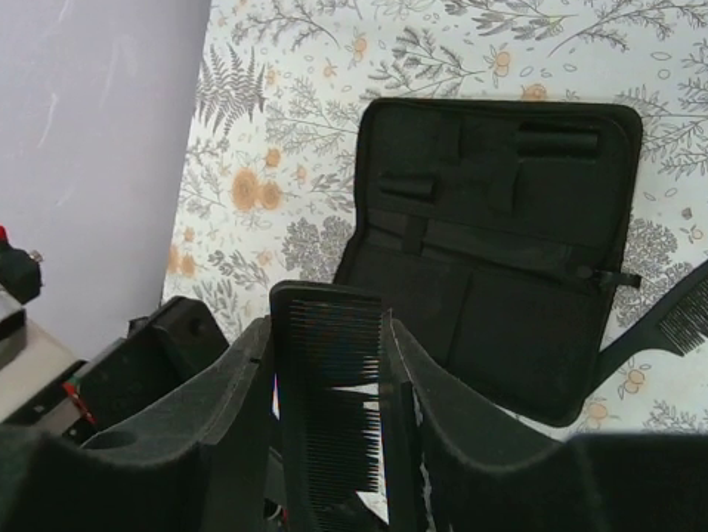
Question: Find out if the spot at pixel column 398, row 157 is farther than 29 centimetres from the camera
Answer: Yes.

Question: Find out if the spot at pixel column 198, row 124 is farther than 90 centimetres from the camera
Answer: No.

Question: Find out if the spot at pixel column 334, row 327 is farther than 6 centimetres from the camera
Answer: Yes.

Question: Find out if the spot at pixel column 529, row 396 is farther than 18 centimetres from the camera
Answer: Yes.

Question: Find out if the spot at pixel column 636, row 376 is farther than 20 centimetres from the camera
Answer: Yes.

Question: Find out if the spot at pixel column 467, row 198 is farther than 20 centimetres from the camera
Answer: Yes.

